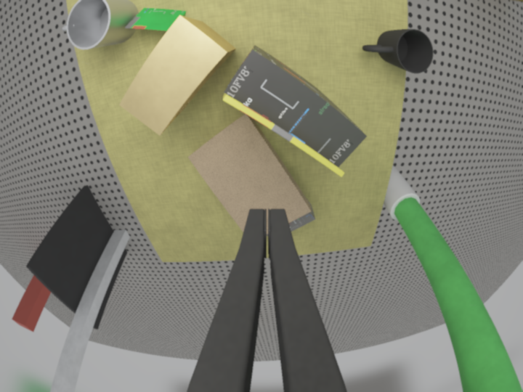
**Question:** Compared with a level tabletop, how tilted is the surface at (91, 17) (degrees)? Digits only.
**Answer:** 90

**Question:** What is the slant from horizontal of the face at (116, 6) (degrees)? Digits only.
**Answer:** 90

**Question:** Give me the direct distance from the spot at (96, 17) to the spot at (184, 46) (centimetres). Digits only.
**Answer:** 24.2

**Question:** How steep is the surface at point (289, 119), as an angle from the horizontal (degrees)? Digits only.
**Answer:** 0

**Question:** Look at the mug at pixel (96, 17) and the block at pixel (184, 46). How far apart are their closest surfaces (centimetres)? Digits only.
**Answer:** 9.1

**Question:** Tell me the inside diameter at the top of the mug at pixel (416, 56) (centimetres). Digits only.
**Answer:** 7.1

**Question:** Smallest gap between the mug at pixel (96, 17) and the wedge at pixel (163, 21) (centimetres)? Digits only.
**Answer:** 0.4

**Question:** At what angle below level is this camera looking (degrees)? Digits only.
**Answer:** 53

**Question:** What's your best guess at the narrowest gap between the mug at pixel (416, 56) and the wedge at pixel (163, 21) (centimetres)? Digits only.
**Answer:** 29.0

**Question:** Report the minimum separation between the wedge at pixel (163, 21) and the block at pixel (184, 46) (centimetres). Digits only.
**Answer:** 1.7

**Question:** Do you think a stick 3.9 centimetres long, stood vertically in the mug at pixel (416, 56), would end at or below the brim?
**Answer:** Yes

